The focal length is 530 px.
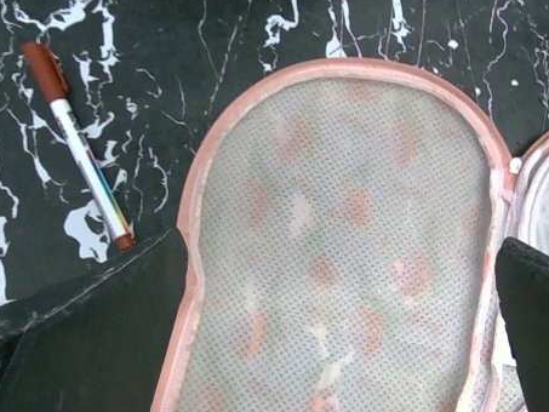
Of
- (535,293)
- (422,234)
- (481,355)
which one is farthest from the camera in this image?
(422,234)

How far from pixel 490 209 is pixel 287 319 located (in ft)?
0.464

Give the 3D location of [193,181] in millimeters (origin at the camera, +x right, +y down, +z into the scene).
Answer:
(-47, -15, 321)

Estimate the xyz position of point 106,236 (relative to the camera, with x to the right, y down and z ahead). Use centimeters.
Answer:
(-9.8, 1.8, 32.6)

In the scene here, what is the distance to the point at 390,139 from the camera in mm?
325

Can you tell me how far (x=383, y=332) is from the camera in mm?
308

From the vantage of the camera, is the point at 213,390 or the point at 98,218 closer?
the point at 213,390

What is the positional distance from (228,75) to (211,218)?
0.302ft

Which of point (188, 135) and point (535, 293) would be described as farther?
point (188, 135)

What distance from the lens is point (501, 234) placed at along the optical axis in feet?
0.973

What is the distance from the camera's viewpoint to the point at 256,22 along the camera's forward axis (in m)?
0.342

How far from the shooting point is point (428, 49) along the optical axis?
33.4cm

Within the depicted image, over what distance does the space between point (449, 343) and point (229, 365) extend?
0.128 m

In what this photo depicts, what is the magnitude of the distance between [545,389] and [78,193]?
11.32 inches

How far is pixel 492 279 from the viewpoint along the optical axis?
0.297 metres

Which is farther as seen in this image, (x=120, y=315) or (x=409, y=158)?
(x=409, y=158)

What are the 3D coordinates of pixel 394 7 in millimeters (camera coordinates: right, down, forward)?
(81, -133, 340)

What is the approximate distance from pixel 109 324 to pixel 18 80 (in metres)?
0.282

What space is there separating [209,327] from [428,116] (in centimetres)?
18.5

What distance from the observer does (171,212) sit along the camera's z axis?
326mm

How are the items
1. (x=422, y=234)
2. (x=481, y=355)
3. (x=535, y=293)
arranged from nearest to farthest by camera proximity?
1. (x=535, y=293)
2. (x=481, y=355)
3. (x=422, y=234)

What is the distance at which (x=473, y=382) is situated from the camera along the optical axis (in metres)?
0.285

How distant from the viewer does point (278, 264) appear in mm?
317
